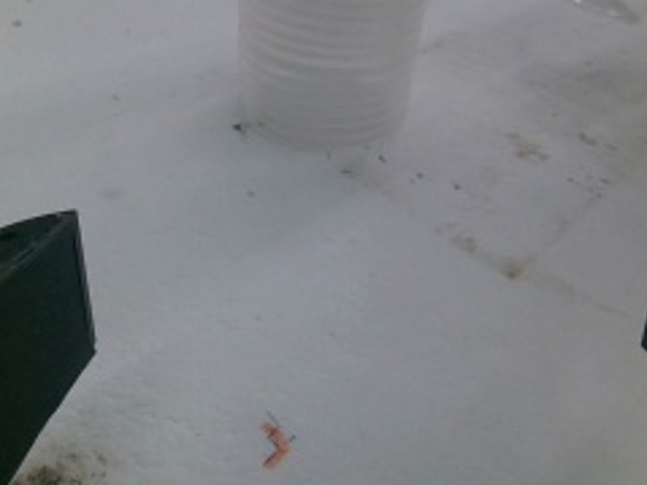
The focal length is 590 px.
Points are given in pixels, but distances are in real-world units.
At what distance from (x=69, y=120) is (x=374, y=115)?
122mm

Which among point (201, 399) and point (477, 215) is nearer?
point (201, 399)

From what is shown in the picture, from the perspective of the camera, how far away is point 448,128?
0.816ft

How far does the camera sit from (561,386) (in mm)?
154

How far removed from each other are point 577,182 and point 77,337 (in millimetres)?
195

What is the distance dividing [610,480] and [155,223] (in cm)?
14.4

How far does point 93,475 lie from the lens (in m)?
0.126

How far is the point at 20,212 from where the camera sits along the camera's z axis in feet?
0.616

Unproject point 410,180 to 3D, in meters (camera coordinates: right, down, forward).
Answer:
(0.032, -0.023, 0.218)

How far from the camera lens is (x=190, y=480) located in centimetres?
12.7

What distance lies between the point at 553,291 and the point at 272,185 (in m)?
0.099

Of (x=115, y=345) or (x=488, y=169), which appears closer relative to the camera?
(x=115, y=345)

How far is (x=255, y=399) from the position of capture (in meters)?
0.143

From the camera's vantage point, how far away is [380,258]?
0.185 meters

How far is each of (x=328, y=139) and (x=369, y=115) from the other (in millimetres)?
18

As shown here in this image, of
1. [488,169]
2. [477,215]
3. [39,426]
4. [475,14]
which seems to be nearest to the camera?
[39,426]

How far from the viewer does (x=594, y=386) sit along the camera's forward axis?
154 mm

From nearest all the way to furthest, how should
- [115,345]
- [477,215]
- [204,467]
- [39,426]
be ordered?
[39,426], [204,467], [115,345], [477,215]

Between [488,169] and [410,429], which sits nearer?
[410,429]

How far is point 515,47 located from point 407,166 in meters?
0.144

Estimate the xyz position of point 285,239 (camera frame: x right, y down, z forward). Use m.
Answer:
(-0.012, -0.001, 0.188)

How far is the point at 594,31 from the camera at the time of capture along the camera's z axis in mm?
348

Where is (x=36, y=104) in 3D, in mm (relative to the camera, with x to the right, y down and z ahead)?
(-119, -57, 239)
